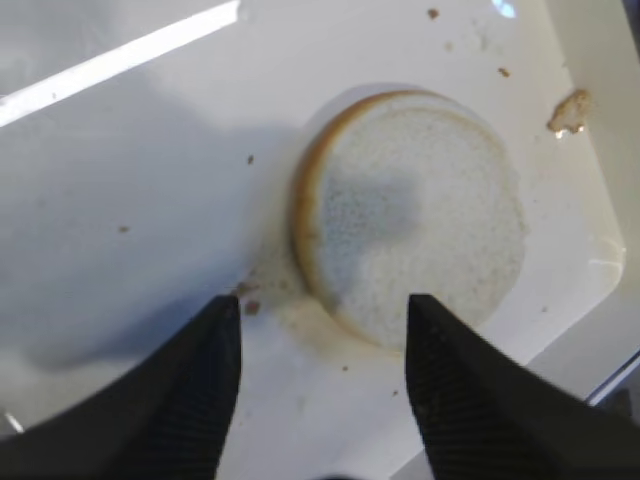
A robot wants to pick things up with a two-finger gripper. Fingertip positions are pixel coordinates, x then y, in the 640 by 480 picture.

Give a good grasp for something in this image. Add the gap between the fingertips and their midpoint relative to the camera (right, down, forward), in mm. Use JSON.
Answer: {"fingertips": [[422, 76], [425, 324]], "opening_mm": 90, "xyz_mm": [37, -4, 177]}

